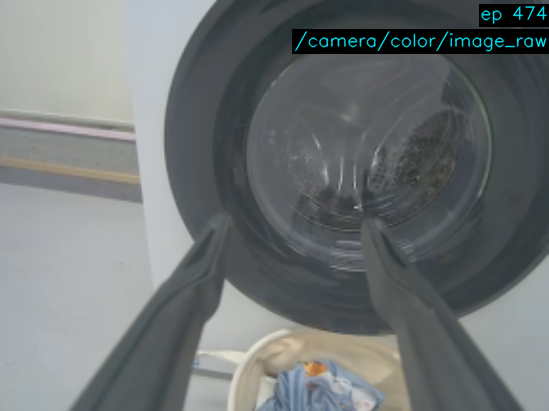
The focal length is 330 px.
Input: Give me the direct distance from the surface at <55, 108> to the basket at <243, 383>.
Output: About 149.5 centimetres.
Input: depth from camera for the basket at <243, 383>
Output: About 45.6 centimetres.
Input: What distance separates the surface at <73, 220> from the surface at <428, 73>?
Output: About 118.3 centimetres.
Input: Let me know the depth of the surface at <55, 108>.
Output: About 145.5 centimetres.
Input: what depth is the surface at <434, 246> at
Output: About 43.5 centimetres.
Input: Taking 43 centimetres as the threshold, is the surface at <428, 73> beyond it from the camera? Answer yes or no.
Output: No.
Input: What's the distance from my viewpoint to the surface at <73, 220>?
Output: About 115.3 centimetres.
